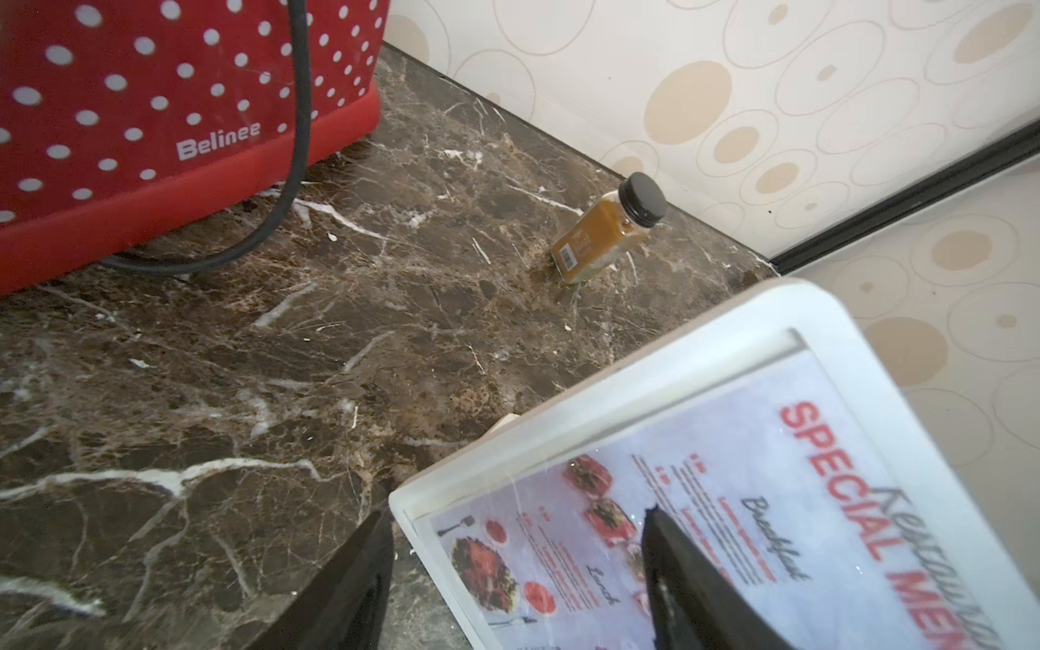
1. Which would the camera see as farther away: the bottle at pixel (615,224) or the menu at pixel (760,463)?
The bottle
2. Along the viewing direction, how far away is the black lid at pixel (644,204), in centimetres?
Roughly 28.6 centimetres
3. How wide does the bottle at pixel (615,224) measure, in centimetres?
Roughly 4.7 centimetres
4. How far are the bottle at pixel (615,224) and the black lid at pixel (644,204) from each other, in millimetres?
Roughly 27 millimetres
